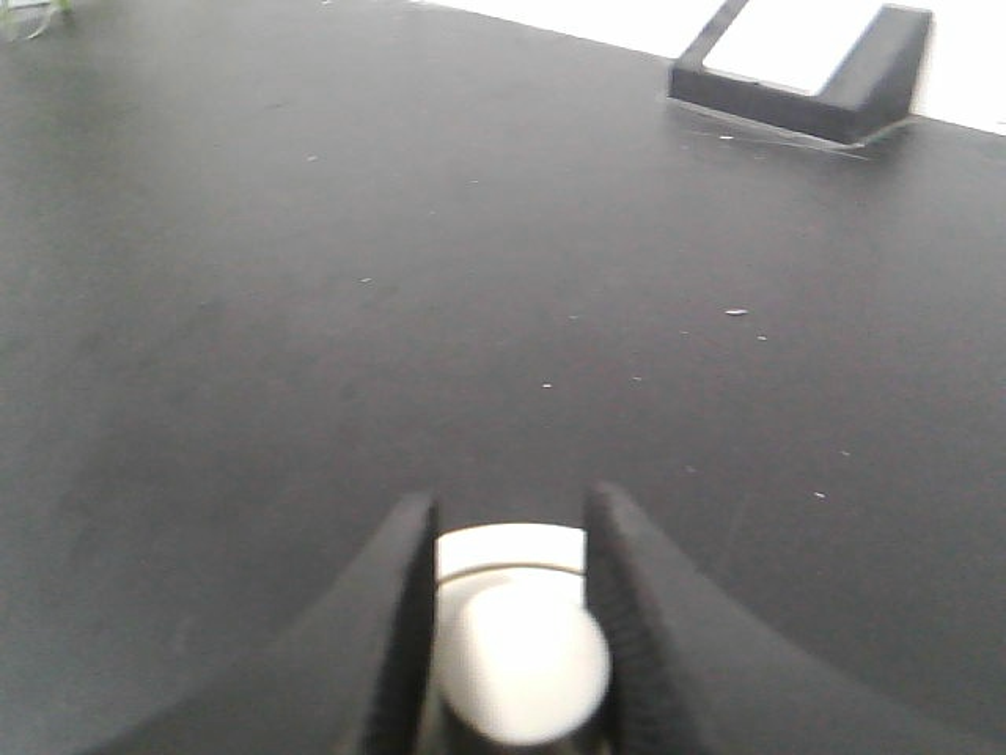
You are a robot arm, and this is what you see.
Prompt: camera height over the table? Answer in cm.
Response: approximately 19.2 cm

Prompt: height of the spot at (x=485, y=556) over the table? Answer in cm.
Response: approximately 8.4 cm

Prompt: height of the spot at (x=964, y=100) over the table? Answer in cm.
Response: approximately 1.8 cm

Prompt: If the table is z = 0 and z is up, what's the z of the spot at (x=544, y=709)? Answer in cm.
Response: approximately 10.9 cm

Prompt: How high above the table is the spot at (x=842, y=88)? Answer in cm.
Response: approximately 3.3 cm

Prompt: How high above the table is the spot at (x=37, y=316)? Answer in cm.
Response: approximately 0.0 cm

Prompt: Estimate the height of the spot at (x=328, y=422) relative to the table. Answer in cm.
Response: approximately 0.0 cm

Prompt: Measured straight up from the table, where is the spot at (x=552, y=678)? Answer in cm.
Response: approximately 10.9 cm

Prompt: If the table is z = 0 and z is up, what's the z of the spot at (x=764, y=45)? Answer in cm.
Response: approximately 4.5 cm

